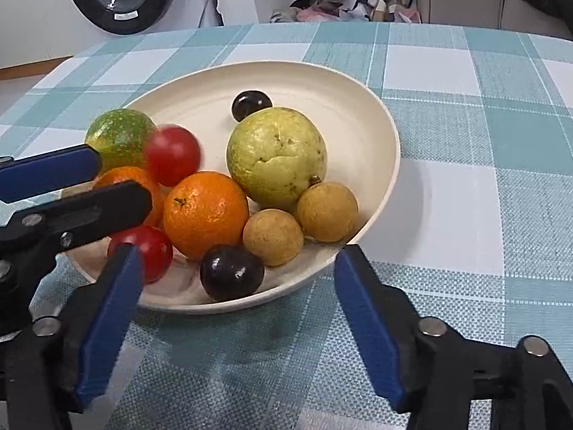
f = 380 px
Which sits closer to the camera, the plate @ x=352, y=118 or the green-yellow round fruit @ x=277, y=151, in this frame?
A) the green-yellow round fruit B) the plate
A) the green-yellow round fruit

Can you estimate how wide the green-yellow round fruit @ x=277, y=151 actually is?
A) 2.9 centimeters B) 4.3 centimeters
B) 4.3 centimeters

